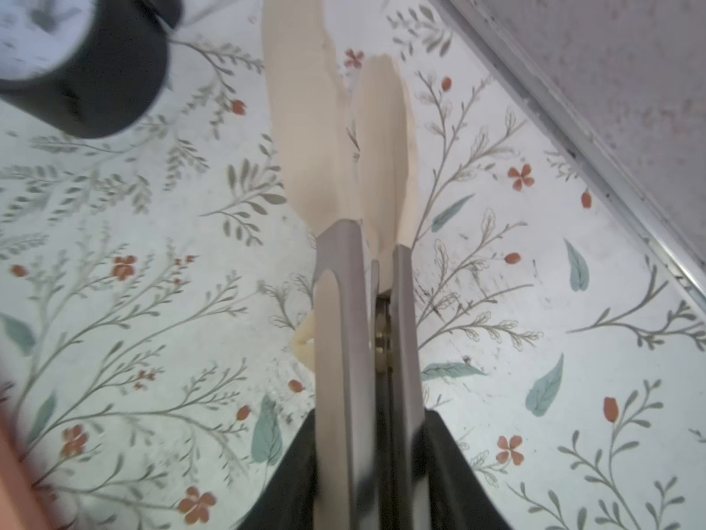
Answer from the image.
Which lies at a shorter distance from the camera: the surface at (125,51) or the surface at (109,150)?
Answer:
the surface at (125,51)
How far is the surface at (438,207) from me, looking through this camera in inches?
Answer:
6.3 in
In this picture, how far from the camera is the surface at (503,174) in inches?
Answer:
6.2 in
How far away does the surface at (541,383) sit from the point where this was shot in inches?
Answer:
5.8 in
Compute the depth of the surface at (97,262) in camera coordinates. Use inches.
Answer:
7.1 in
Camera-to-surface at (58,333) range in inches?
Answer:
7.1 in
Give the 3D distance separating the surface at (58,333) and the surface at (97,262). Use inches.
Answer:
1.7 in
